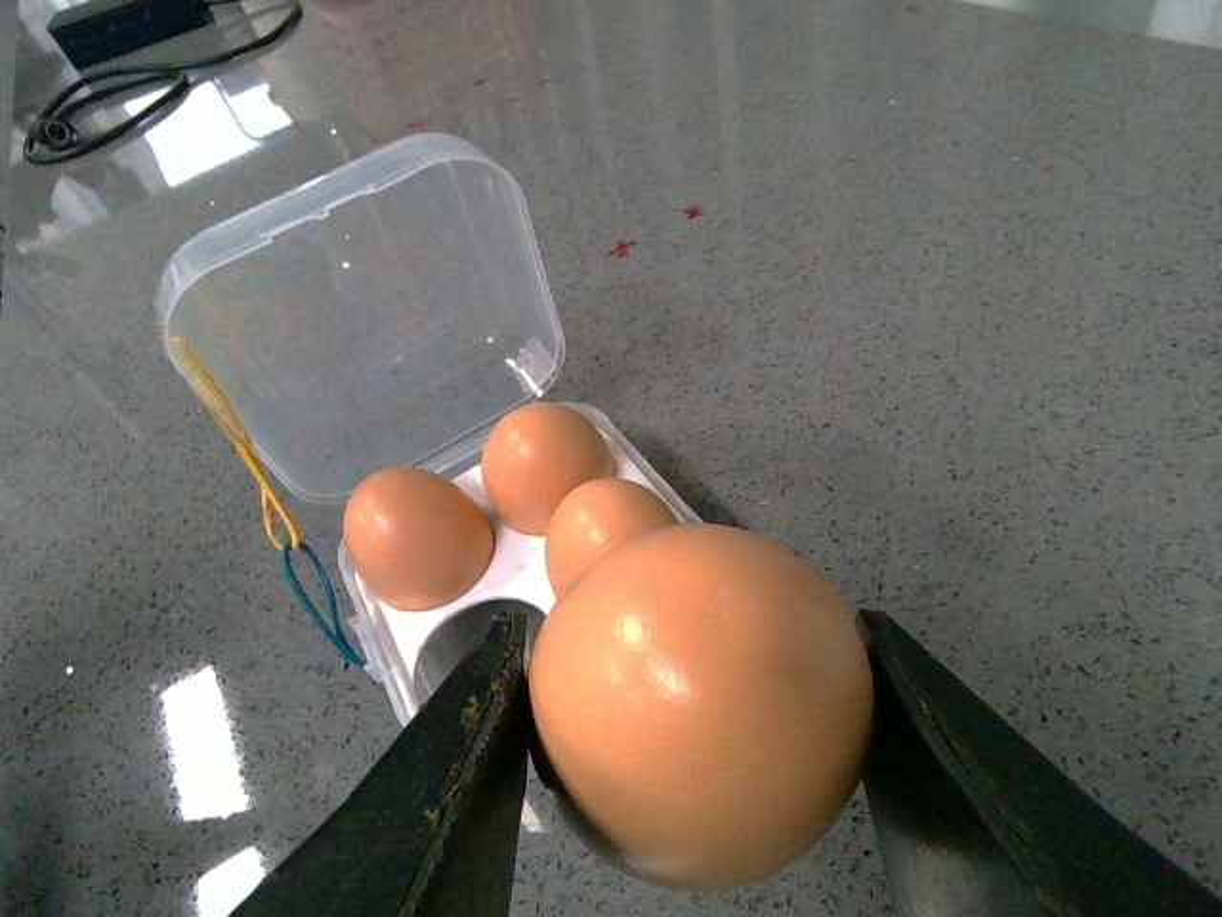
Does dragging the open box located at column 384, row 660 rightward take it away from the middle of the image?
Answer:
no
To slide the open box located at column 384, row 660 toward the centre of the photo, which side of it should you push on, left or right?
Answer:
left
